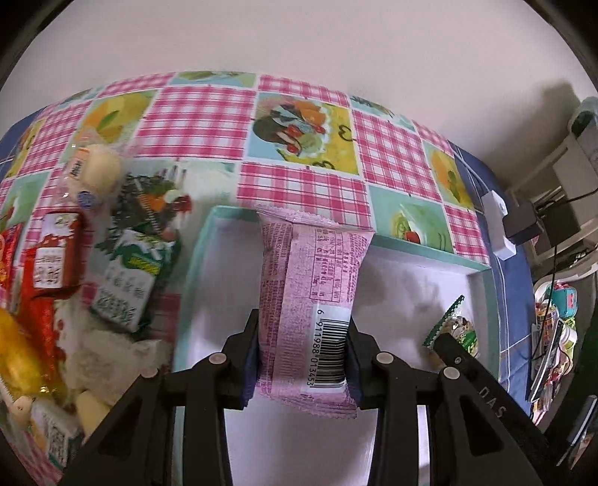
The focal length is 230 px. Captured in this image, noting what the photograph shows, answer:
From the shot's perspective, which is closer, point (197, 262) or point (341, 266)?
point (341, 266)

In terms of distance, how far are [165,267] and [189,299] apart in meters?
0.030

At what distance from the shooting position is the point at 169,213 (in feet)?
0.520

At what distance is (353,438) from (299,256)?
0.146 metres

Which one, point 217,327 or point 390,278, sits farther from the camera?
point 390,278

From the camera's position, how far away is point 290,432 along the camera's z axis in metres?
0.123

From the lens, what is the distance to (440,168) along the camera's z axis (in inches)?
11.01

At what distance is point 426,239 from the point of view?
0.218m

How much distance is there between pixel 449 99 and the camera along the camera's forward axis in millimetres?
253

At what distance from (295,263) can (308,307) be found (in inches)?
0.73

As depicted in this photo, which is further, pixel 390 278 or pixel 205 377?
pixel 390 278

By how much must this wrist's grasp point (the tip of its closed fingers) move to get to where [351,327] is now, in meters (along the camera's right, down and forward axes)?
(0.024, -0.004, -0.034)

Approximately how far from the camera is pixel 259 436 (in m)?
0.117

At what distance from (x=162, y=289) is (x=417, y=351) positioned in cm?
20.7

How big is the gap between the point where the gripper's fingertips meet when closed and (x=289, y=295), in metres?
0.045

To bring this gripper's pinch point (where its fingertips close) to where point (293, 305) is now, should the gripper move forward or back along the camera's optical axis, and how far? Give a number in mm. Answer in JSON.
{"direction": "back", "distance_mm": 41}

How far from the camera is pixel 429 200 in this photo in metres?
0.243

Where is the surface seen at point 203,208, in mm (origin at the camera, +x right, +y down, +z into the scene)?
(-74, -38, 167)

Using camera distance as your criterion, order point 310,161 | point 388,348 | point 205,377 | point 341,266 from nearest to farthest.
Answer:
point 205,377
point 341,266
point 388,348
point 310,161

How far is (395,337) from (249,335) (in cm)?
12.9

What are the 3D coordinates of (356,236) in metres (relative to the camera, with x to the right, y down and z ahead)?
(0.027, -0.009, 0.102)

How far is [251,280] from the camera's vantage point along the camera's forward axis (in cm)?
15.4

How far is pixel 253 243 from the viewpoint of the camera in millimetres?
163

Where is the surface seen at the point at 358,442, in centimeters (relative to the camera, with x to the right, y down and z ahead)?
(4.7, 14.1, 12.9)

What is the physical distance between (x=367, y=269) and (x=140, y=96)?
1.086 ft

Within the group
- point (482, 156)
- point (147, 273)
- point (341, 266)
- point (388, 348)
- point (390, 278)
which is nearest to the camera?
point (341, 266)

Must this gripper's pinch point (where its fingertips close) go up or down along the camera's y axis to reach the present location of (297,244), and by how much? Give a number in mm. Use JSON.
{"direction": "up", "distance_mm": 40}
